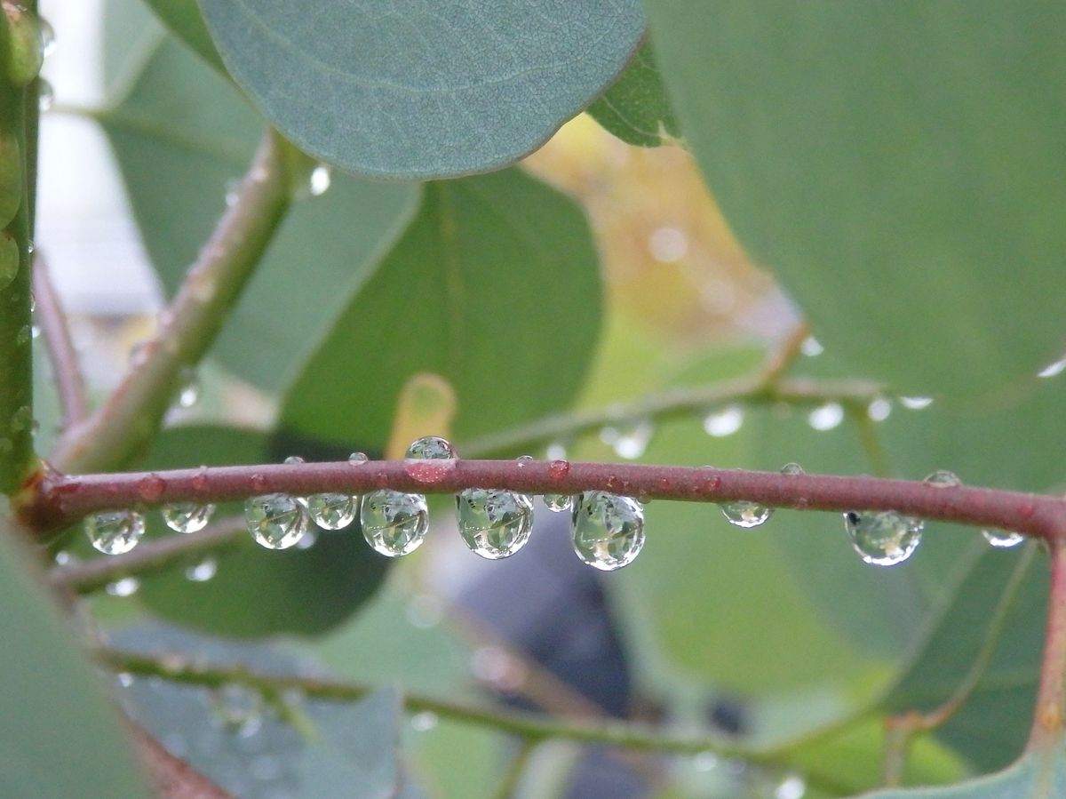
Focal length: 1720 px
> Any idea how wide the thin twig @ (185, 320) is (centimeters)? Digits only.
0.3
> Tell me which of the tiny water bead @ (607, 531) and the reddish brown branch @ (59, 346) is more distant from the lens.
reddish brown branch
